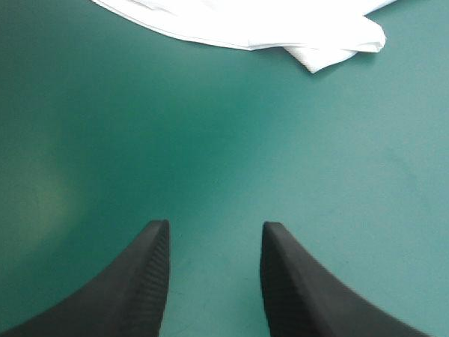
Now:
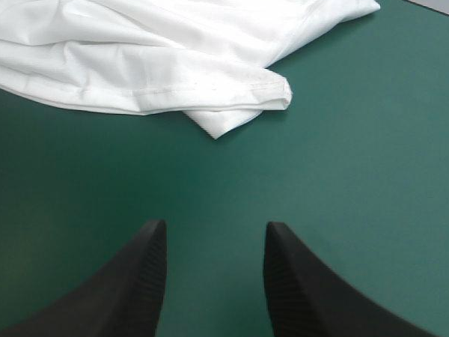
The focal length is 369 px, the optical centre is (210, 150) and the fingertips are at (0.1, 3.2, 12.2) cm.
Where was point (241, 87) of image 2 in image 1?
[340, 31]
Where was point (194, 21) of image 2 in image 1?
out of view
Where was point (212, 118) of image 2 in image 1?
[311, 55]
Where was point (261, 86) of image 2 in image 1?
[359, 31]
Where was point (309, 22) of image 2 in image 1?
out of view
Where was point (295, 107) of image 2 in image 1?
[388, 50]
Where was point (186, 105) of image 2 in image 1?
[289, 42]
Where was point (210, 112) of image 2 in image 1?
[309, 49]
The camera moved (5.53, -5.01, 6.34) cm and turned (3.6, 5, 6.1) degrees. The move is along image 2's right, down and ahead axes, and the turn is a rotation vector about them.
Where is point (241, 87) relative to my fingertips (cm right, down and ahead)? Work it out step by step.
In image 1: (340, 31)
Lens distortion: small
With the camera's turn undone = (340, 31) rotated by (-3.6, -5, -6.1) degrees = (291, 48)
Shift in x = 291 − 241 = 50 px
Pixels from centre = 291 − 210 = 81 px
Depth = (focal length × move right − pixels from centre × move ahead) ÷ shift = (369 × 5.53 − 81 × 6.34) ÷ 50 = (2040.57 − 513.54) ÷ 50 = 1527.03 ÷ 50 = 30.5 cm
Right of the camera = (x − centre x) × depth ÷ focal length = (241 − 210) × 30.5 ÷ 369 = 2.6 cm
Down from the camera = (y − centre y) × depth ÷ focal length = (87 − 150) × 30.5 ÷ 369 = -5.2 cm
From the fingertips = (right, down, depth) − fingertips = (2.6, -5.2, 30.5) − (0.1, 3.2, 12.2) = (2.5, -8.4, 18.3) cm
If I closed now, would that point be between the fingertips? no
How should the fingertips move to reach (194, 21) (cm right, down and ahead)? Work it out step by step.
In image 1: out of view, so can't triangulate
Depth by eye ≈ 33.6 cm
Right of the camera = (x − centre x) × depth ÷ focal length = (194 − 210) × 33.6 ÷ 369 = -1.5 cm
Down from the camera = (y − centre y) × depth ÷ focal length = (21 − 150) × 33.6 ÷ 369 = -11.7 cm
From the fingertips = (right, down, depth) − fingertips = (-1.5, -11.7, 33.6) − (0.1, 3.2, 12.2) = (-1.6, -14.9, 21.4) cm
If I closed now, would that point be between the fingertips? no
